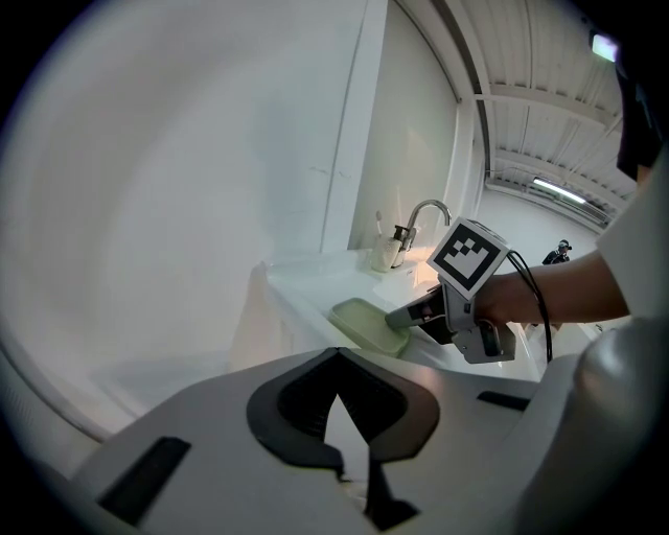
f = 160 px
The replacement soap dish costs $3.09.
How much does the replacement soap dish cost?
The replacement soap dish costs $3.09.

Please tell me the depth of the pale green shallow dish @ <365, 320> as seen from the camera. Give it in centimetres.
24.2 cm.

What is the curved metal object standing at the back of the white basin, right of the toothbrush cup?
A faucet

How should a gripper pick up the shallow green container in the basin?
Grip its rim gently, keeping it level

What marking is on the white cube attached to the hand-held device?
It has a black and white square marker pattern, like a pixelated code.

